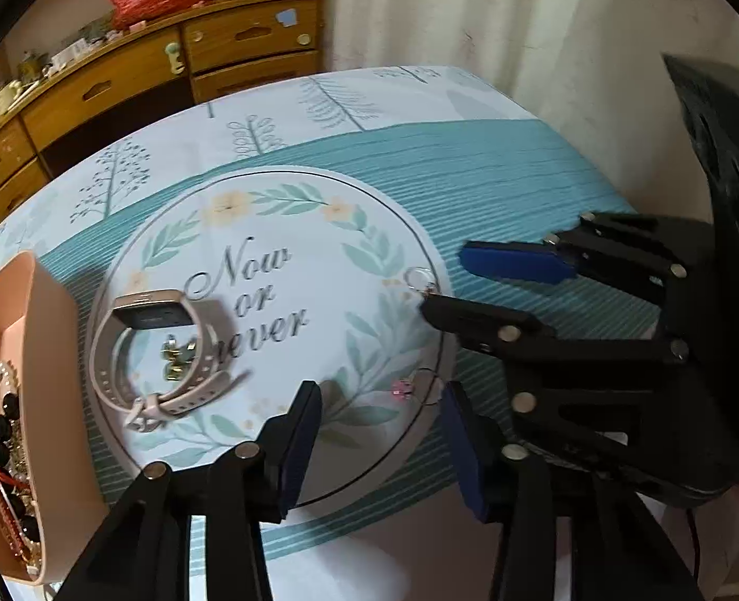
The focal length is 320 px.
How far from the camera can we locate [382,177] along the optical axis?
0.649ft

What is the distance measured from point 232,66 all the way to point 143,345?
795 mm

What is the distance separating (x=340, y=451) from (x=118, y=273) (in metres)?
0.162

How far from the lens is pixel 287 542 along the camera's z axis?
9.7cm

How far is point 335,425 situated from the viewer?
0.123 m

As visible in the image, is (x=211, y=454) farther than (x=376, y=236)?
No

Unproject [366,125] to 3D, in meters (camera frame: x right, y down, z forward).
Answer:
(-0.003, -0.140, 0.231)

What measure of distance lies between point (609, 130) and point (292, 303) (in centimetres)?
32.6

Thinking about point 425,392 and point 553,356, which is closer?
point 553,356

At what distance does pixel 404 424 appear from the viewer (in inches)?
4.90

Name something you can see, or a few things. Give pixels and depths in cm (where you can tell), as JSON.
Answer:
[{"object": "pink watch", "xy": [165, 351], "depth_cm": 11.3}, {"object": "round printed mat", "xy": [274, 246], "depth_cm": 16.4}, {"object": "pink stone", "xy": [421, 388], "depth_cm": 13.3}, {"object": "pink tray", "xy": [39, 331]}]

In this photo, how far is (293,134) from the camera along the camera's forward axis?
0.220 meters

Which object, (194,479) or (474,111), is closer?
(194,479)

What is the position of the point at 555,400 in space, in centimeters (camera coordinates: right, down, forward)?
(5.4, 2.9, 7.9)

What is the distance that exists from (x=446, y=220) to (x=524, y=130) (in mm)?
181

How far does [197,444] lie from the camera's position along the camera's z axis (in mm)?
112

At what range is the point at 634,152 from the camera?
0.669 feet

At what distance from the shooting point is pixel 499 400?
0.131m
